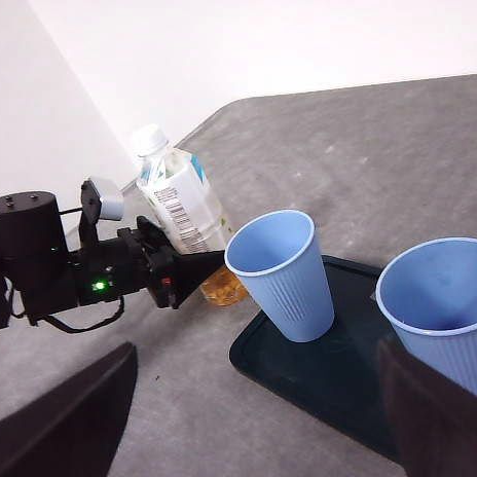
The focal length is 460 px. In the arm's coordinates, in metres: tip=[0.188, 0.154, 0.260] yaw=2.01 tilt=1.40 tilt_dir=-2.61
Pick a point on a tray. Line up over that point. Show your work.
Tray: pixel (326, 375)
Spot straight below the gripper: below the image
Offset right in the image ~ -0.035 m
Offset up in the image ~ 0.179 m
Image right, in the arm's axes = (cos(yaw), sin(yaw)) = (cos(2.01), sin(2.01)) = (-0.425, 0.905)
Image up, in the arm's axes = (-sin(yaw), cos(yaw)) = (-0.905, -0.425)
Move = offset right * image right + offset up * image up = -0.035 * (-0.425, 0.905) + 0.179 * (-0.905, -0.425) = (-0.147, -0.108) m
Goal = tip + move = (0.188, 0.154) + (-0.147, -0.108) = (0.041, 0.046) m
Length of the move = sqrt((-0.147)**2 + (-0.108)**2) = 0.182 m
Lined up before the move (within 0.02 m)? 0.182 >= 0.02, so no
